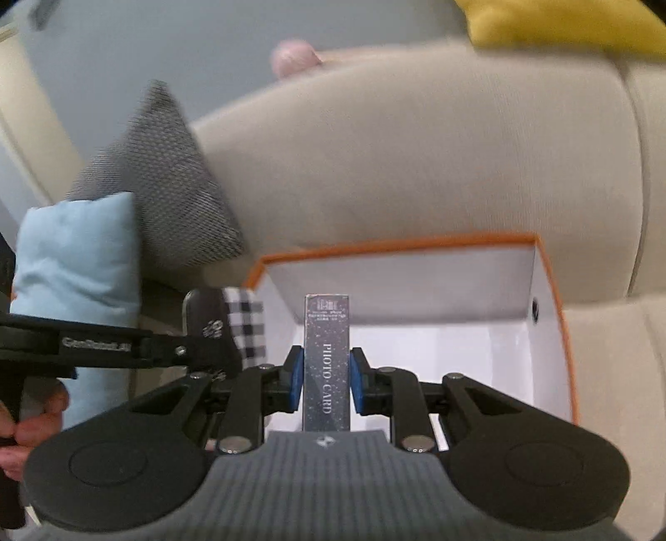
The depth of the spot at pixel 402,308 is 34.2 centimetres.
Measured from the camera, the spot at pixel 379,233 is 35.1 centimetres away.
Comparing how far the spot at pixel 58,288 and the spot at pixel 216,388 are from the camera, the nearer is the spot at pixel 216,388.
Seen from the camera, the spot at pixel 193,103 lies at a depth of 52.2 centimetres.
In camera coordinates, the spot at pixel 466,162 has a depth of 28.3 centimetres.
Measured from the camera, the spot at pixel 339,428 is 12.5 centimetres away.
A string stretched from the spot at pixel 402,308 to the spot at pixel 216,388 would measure 27.7 centimetres.
